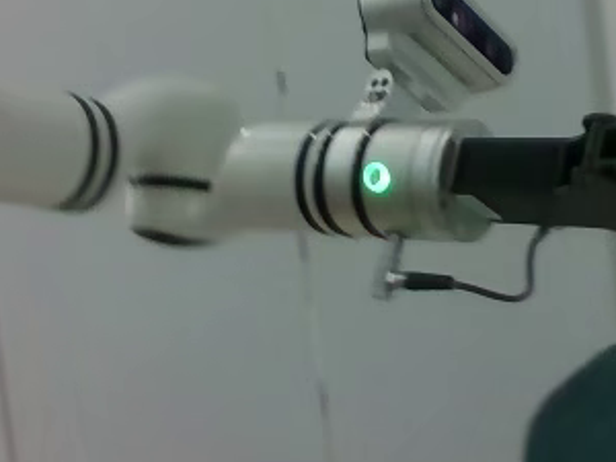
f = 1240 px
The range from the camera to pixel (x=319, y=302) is 1474 millimetres.
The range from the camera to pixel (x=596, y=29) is 1383 millimetres.
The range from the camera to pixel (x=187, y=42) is 1460 millimetres.
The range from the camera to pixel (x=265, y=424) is 1489 millimetres.
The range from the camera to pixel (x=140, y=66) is 1467 millimetres.
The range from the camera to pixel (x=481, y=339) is 1465 millimetres.
